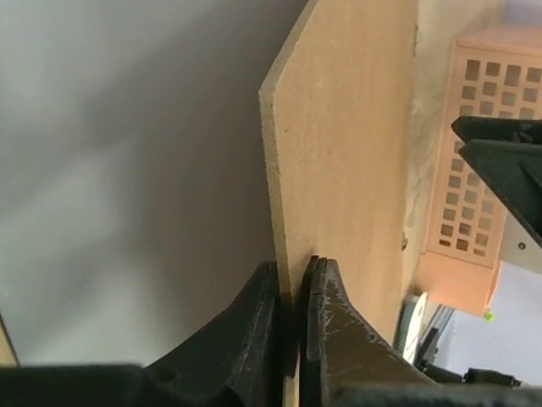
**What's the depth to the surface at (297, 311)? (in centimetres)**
Estimated at 11 cm.

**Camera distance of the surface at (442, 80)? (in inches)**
Its depth is about 21 in.

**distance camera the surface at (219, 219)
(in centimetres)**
The surface at (219, 219) sits about 25 cm away.

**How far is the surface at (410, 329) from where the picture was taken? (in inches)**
The depth is 24 in.

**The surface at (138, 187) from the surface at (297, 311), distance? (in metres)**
My estimate is 0.11 m.

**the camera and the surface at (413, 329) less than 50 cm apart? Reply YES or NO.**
NO

